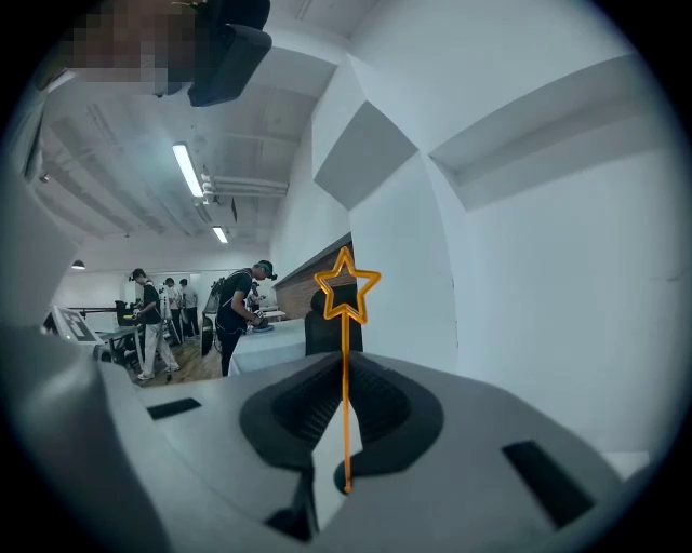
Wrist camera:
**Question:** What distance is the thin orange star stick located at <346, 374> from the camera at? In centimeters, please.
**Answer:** 9.9

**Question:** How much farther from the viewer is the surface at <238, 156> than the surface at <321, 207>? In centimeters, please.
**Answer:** 62.2

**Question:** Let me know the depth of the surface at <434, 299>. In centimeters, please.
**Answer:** 37.0

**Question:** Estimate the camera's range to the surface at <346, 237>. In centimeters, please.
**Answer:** 89.3

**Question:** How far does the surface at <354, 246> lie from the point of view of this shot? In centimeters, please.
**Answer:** 68.7

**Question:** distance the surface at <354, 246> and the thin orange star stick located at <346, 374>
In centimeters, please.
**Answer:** 61.8

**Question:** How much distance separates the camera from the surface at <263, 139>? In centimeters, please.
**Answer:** 152.0

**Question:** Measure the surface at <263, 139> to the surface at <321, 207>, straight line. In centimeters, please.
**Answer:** 148.4

